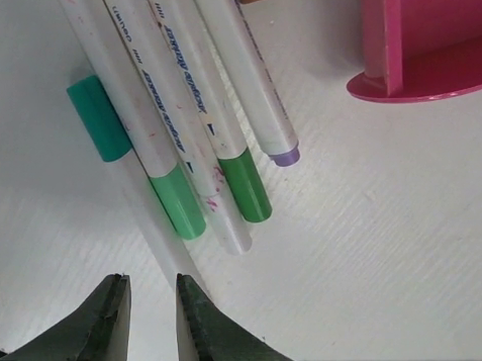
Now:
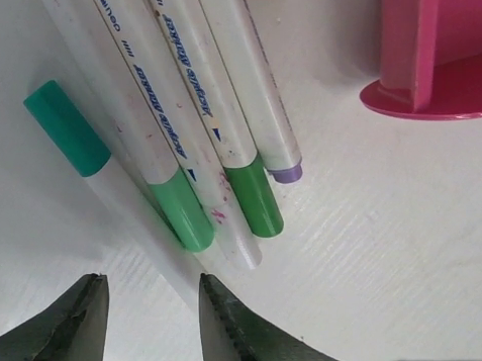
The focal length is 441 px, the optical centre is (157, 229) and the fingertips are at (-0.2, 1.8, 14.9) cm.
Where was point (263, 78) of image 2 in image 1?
[258, 74]
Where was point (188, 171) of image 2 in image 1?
[186, 163]
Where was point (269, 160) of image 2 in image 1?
[268, 146]
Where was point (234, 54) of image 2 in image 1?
[232, 54]
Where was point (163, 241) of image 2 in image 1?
[163, 228]
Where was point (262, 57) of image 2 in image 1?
[257, 55]
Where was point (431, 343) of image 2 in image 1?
[437, 316]
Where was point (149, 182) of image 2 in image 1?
[150, 175]
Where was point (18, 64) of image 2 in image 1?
[50, 71]
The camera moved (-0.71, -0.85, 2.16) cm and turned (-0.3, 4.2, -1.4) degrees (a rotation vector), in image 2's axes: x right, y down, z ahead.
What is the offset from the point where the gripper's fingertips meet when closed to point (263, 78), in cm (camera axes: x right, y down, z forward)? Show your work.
Match in image 1: (258, 74)
Lens distortion: small
Without the rotation = (258, 74) rotated by (0.3, -4.2, 1.4) degrees = (228, 76)
Disparity in x = 228 − 263 = -35 px
Pixels from centre = 228 − 157 = 71 px
Depth = (focal length × move right − pixels from centre × move ahead) ÷ disparity = (441 × (-0.71) − 71 × 2.16) ÷ (-35) = (-313.11 − 153.36) ÷ (-35) = -466.47 ÷ (-35) = 13.3 cm
Right of the camera = (x − centre x) × depth ÷ focal length = (263 − 157) × 13.3 ÷ 441 = 3.2 cm
Down from the camera = (y − centre y) × depth ÷ focal length = (78 − 229) × 13.3 ÷ 441 = -4.6 cm
From the fingertips = (right, down, depth) − fingertips = (3.2, -4.6, 13.3) − (-0.2, 1.8, 14.9) = (3.4, -6.4, -1.6) cm
Between the fingers? no
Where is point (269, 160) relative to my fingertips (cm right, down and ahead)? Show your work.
Match in image 1: (268, 146)
Lens distortion: small
Without the rotation = (268, 146) rotated by (0.3, -4.2, 1.4) degrees = (236, 147)
Disparity in x = 236 − 269 = -33 px
Pixels from centre = 236 − 157 = 79 px
Depth = (focal length × move right − pixels from centre × move ahead) ÷ disparity = (441 × (-0.71) − 79 × 2.16) ÷ (-33) = (-313.11 − 170.64) ÷ (-33) = -483.75 ÷ (-33) = 14.7 cm
Right of the camera = (x − centre x) × depth ÷ focal length = (269 − 157) × 14.7 ÷ 441 = 3.7 cm
Down from the camera = (y − centre y) × depth ÷ focal length = (160 − 229) × 14.7 ÷ 441 = -2.3 cm
From the fingertips = (right, down, depth) − fingertips = (3.7, -2.3, 14.7) − (-0.2, 1.8, 14.9) = (3.9, -4.1, -0.2) cm
Between the fingers? no
